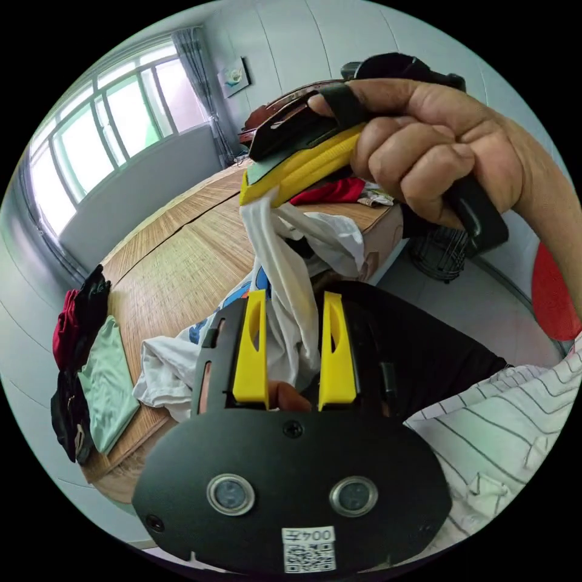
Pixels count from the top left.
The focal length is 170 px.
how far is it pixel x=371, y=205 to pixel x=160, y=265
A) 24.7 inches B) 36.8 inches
B)
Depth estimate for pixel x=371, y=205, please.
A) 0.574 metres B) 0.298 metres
A)
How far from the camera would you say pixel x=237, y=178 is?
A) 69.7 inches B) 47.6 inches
B)
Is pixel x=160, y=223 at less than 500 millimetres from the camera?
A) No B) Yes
A)
